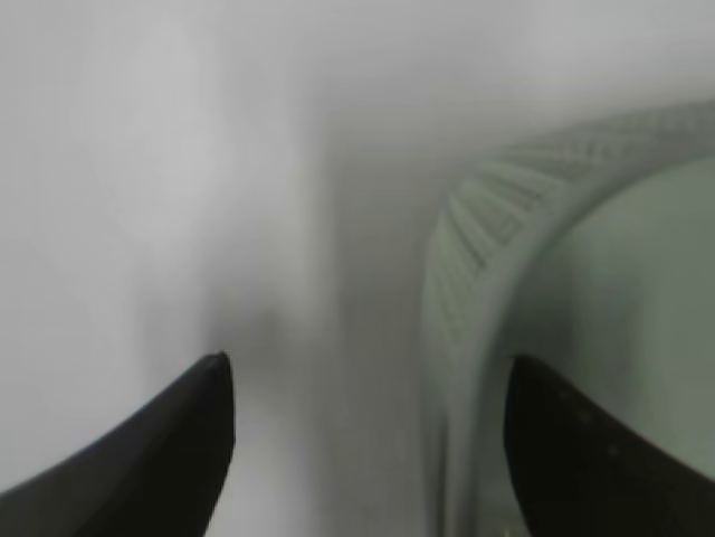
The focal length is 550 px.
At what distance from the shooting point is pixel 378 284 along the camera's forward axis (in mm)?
169

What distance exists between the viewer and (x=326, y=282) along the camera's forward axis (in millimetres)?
168

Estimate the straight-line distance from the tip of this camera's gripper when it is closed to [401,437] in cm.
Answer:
7.3

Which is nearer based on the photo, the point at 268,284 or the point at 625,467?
the point at 625,467

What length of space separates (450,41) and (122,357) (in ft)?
0.433

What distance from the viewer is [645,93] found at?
155 mm

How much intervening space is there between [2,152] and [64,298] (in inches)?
1.70

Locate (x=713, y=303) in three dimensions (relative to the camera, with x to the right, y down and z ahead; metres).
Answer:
(0.097, 0.015, 0.151)

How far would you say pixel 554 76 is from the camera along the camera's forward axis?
152 millimetres

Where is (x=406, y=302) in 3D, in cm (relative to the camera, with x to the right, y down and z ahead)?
(1.5, 1.6, 17.0)

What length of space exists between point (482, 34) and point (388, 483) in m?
0.146

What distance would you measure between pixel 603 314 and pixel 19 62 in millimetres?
169

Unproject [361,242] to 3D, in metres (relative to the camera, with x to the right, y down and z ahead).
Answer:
(0.001, -0.002, 0.166)

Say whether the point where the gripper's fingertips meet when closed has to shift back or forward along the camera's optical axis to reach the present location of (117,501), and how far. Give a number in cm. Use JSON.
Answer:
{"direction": "back", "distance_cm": 5.2}

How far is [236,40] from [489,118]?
7.1 cm

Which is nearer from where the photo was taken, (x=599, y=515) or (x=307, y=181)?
(x=599, y=515)

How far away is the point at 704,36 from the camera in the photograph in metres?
0.152

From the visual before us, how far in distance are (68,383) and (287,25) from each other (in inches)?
4.84

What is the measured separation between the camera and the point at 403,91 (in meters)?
0.150

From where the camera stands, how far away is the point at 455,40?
14.8 centimetres

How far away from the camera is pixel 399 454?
188 mm

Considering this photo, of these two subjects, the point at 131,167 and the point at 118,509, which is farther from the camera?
the point at 131,167

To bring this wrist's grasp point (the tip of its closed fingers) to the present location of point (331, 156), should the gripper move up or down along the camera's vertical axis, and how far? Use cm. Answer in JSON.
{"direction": "up", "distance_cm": 5.9}

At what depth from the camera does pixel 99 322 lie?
0.164 metres

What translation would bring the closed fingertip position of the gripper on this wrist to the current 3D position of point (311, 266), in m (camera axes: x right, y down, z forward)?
(-0.016, -0.027, 0.046)
